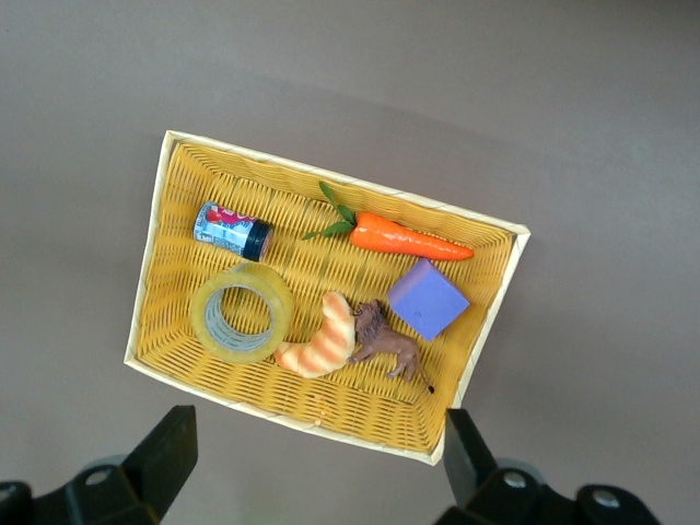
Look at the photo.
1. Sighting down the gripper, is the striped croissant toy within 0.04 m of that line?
nope
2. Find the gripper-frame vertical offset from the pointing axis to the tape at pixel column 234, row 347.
down by 0.076 m
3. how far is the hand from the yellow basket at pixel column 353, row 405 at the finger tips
0.376 m
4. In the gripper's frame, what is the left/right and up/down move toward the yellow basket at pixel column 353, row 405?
right by 0.015 m, then down by 0.155 m
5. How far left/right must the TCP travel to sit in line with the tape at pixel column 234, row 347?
left by 0.125 m
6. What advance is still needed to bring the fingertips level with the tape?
0.329 m
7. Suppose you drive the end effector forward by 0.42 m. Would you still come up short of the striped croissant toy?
nope
